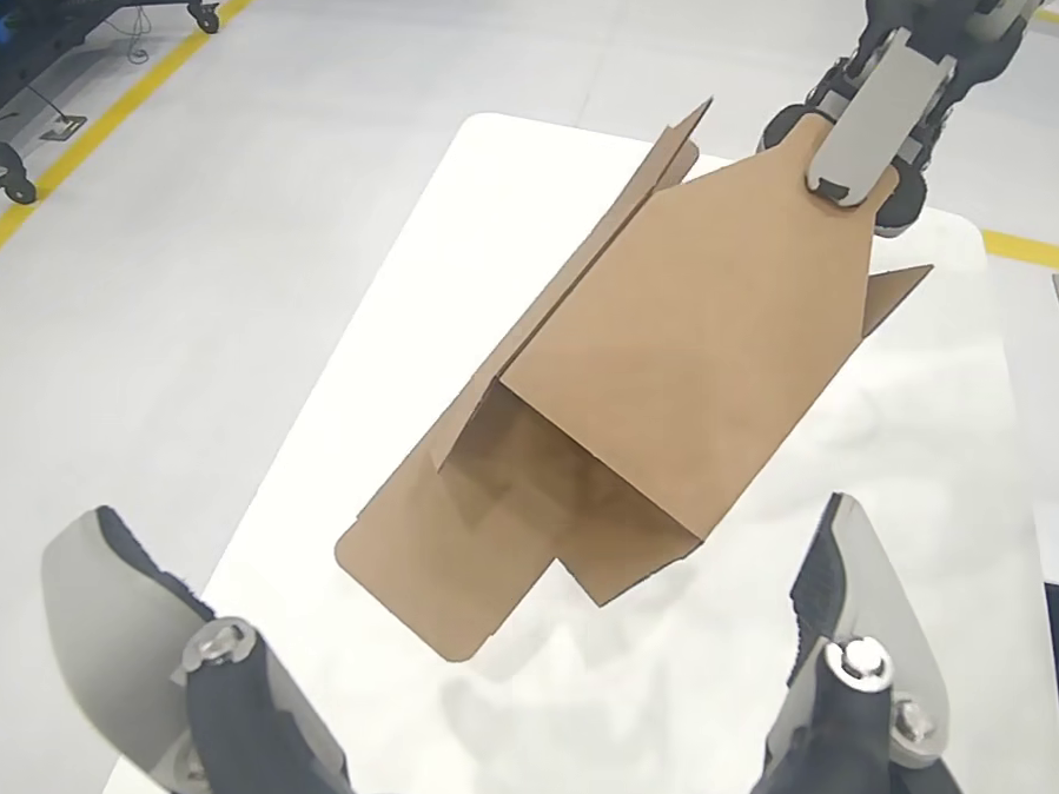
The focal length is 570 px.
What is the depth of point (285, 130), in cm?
163.0
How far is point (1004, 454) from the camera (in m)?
0.464
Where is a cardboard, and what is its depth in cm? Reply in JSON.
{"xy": [684, 339], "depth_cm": 16.9}
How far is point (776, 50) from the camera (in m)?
1.892
